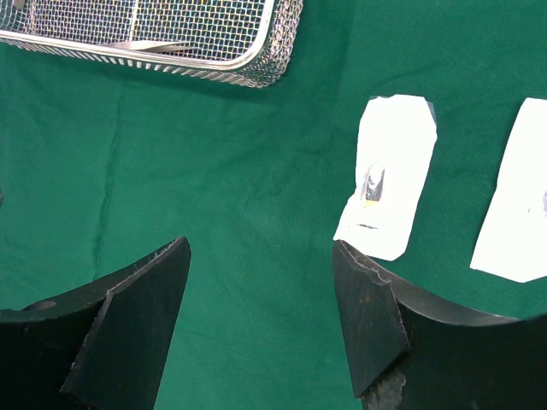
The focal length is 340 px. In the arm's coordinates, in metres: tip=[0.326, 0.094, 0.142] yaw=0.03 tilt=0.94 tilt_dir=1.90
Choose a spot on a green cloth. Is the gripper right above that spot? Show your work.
Green cloth: pixel (124, 160)
Spot straight below the gripper: (324, 231)
Gap right in the image: about -0.205 m
Gap up in the image: about 0.065 m
Image right, in the arm's axes = (cos(yaw), sin(yaw)) = (cos(0.03), sin(0.03)) = (1.000, 0.030)
Image up, in the arm's axes = (-sin(yaw), cos(yaw)) = (-0.030, 1.000)
Move = gap right * image right + gap up * image up = -0.205 * (1.000, 0.030) + 0.065 * (-0.030, 1.000) = (-0.207, 0.059) m
Target = tip + move = (0.326, 0.094) + (-0.207, 0.059) = (0.119, 0.153) m
Distance to move = sqrt((-0.207)^2 + 0.059^2) = 0.215 m
Lined up (within 0.02 m)? 0.215 >= 0.02, so no
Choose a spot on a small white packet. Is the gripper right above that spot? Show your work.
Small white packet: pixel (397, 127)
Spot straight below the gripper: (324, 231)
Gap right in the image: about 0.054 m
Gap up in the image: about 0.074 m
Image right, in the arm's axes = (cos(yaw), sin(yaw)) = (cos(0.03), sin(0.03)) = (1.000, 0.030)
Image up, in the arm's axes = (-sin(yaw), cos(yaw)) = (-0.030, 1.000)
Move = gap right * image right + gap up * image up = 0.054 * (1.000, 0.030) + 0.074 * (-0.030, 1.000) = (0.052, 0.076) m
Target = tip + move = (0.326, 0.094) + (0.052, 0.076) = (0.378, 0.170) m
Distance to move = sqrt(0.052^2 + 0.076^2) = 0.092 m
Lined up (within 0.02 m)? 0.092 >= 0.02, so no
